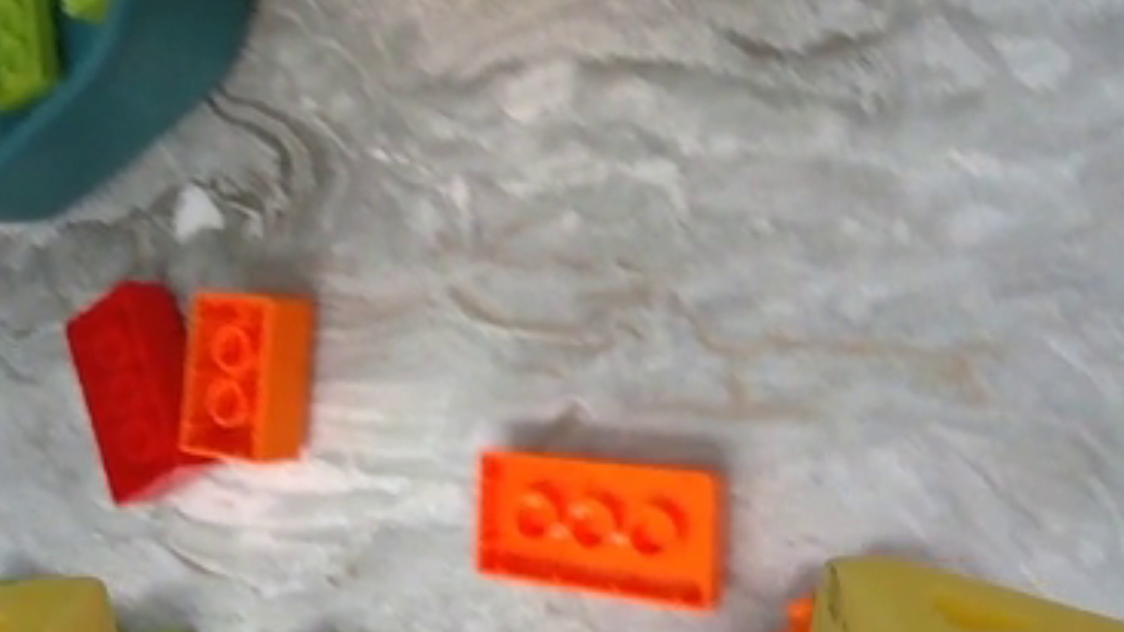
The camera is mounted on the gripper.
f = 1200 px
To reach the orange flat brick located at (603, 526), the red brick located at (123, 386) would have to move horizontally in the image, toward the right.
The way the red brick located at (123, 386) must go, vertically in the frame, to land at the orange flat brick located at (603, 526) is down.
